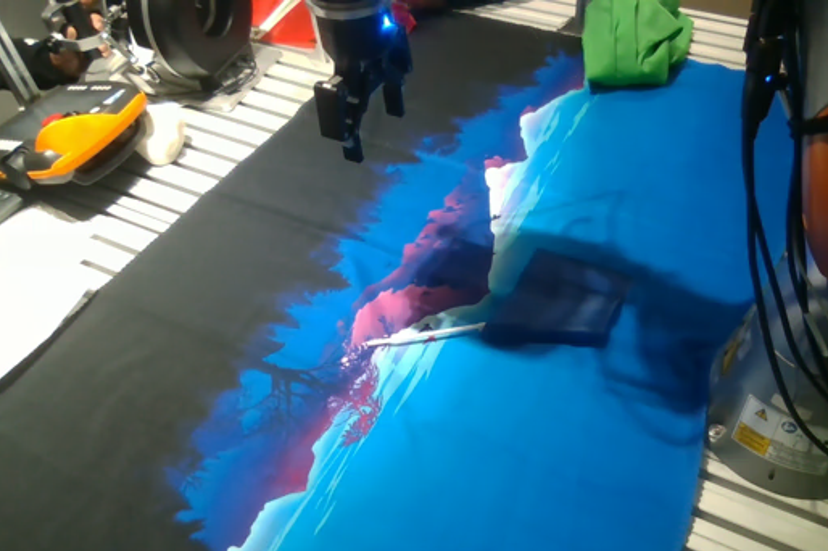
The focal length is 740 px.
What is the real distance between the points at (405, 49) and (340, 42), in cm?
11.4
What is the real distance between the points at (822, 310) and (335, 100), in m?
0.470
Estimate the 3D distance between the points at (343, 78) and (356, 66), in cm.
1.7
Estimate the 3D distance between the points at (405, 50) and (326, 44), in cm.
11.1
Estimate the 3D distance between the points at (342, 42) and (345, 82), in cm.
4.1
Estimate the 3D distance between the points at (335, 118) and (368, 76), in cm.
5.6
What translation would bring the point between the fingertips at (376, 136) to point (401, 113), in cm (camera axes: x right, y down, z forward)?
2.7, -3.0, 1.9
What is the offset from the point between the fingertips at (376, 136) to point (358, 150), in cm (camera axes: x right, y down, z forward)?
-1.3, 2.5, -4.4
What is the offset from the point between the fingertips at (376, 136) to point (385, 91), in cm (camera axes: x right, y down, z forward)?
1.0, -5.2, 0.5
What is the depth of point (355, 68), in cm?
73.0
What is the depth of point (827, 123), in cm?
48.8
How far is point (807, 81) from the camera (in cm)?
50.1
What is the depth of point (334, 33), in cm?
70.0
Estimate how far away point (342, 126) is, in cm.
73.9
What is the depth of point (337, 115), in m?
0.727
